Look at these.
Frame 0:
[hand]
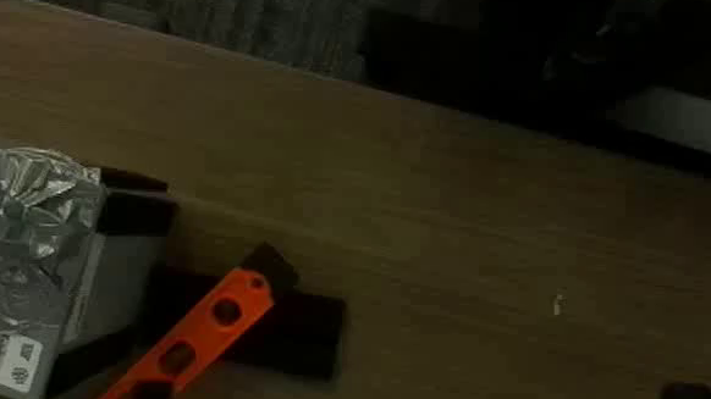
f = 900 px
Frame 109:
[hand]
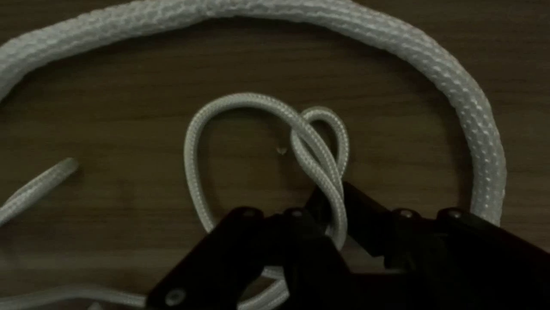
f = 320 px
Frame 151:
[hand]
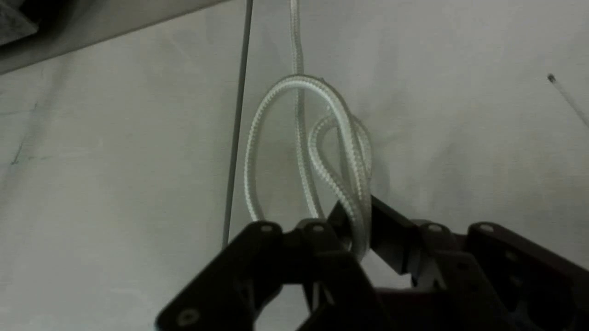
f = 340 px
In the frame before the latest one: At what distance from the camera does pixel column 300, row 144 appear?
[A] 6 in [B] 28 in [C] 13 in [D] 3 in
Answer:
[A]
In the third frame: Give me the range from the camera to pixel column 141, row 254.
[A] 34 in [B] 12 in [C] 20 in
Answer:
[B]
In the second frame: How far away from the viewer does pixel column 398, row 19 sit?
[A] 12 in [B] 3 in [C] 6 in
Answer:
[C]
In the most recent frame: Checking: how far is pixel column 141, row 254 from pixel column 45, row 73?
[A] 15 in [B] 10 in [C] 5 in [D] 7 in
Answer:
[A]
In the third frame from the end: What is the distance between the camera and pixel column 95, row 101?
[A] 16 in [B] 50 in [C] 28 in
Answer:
[C]
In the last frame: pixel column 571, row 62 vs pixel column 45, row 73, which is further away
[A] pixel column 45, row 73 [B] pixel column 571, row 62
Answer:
[A]
